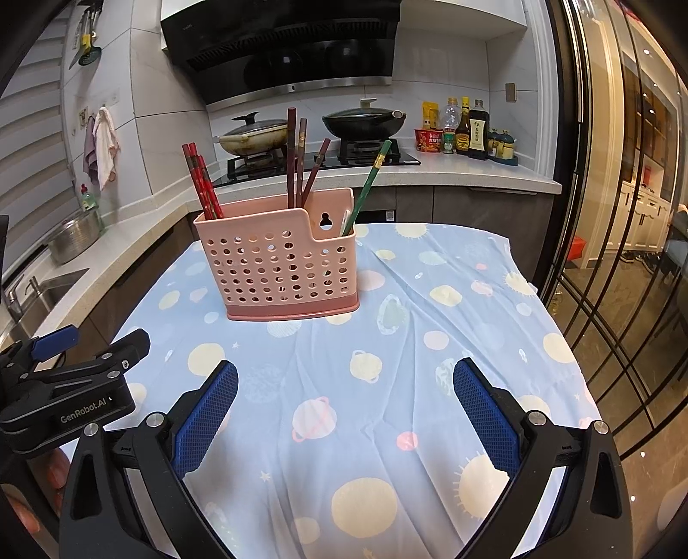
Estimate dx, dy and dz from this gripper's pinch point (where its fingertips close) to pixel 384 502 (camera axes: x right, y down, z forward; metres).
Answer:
(0.029, 0.132, 0.031)

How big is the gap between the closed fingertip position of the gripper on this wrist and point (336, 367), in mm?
154

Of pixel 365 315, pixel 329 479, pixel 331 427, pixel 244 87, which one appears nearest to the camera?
pixel 329 479

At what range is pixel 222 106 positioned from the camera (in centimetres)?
96.2

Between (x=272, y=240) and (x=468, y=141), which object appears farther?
(x=468, y=141)

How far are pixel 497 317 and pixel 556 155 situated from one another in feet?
2.87

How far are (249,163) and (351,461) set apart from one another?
1062 mm

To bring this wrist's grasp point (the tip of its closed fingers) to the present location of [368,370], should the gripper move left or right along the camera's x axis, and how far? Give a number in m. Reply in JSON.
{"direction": "right", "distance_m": 0.023}

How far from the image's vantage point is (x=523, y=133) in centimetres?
80.2

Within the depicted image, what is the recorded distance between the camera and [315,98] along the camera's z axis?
1015 millimetres

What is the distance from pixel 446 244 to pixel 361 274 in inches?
7.26

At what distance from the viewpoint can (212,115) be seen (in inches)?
40.04

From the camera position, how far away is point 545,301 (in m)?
0.93

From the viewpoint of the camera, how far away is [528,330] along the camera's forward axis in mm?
287

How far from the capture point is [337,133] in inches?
34.74

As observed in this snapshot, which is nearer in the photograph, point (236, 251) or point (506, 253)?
point (236, 251)

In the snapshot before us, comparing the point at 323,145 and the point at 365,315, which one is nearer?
the point at 323,145

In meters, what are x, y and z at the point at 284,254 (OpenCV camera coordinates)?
(-0.068, -0.038, 0.288)

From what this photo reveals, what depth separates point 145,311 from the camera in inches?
14.52

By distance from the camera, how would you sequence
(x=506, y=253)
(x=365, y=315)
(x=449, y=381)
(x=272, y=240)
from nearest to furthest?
(x=449, y=381) → (x=272, y=240) → (x=365, y=315) → (x=506, y=253)

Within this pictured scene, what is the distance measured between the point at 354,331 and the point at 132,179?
949 millimetres

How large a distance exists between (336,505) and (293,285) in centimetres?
24.0

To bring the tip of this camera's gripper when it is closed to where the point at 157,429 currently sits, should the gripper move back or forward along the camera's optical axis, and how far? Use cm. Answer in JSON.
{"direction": "back", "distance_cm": 6.9}

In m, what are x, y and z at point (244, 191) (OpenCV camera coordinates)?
(-0.303, -0.293, 0.725)

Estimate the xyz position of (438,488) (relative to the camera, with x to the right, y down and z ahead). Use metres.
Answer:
(0.075, 0.162, 0.163)

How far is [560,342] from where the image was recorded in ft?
0.86

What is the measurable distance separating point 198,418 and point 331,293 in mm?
261
